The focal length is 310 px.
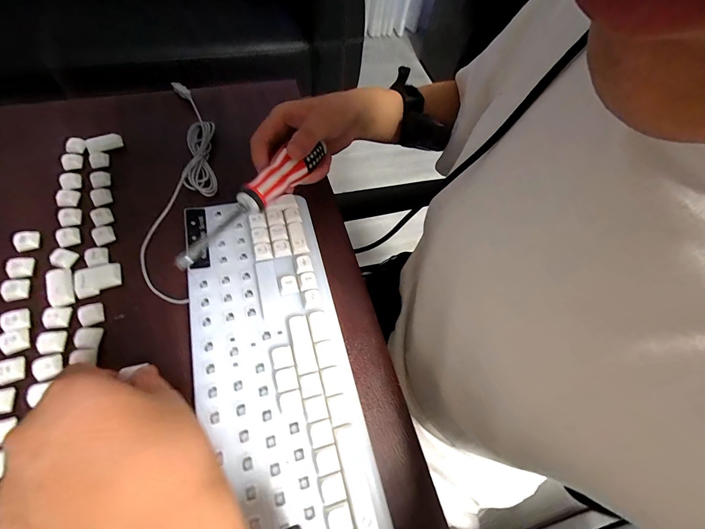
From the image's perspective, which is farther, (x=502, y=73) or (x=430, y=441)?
(x=430, y=441)

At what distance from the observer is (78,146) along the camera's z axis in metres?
0.35

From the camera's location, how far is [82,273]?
28.9 centimetres

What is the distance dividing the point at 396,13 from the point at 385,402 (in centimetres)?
214.3

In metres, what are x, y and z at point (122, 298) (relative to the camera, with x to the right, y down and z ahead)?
(-0.218, 0.032, 0.293)

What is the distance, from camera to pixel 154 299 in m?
0.29

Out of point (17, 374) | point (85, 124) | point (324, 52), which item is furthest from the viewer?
point (324, 52)

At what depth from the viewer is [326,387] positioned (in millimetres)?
264

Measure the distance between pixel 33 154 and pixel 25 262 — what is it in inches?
9.25

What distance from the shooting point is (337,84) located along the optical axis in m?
1.19

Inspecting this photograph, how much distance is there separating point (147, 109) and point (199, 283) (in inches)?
12.70

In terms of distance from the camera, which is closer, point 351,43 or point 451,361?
point 451,361

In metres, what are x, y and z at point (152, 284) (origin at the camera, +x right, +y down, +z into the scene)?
(-0.193, 0.020, 0.299)

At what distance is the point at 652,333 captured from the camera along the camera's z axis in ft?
0.43

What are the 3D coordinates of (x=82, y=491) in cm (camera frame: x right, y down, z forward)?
(-10.7, 9.0, 12.2)

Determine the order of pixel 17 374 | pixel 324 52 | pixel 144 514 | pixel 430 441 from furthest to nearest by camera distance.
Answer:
pixel 324 52 > pixel 430 441 > pixel 17 374 > pixel 144 514

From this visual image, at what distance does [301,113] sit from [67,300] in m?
0.27

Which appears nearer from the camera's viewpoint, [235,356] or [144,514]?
[144,514]

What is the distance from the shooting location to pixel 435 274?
0.28 metres

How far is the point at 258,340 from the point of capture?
0.27m

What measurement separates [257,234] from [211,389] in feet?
0.48

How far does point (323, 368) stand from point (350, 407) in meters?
0.04

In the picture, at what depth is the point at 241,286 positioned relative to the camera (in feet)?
0.97
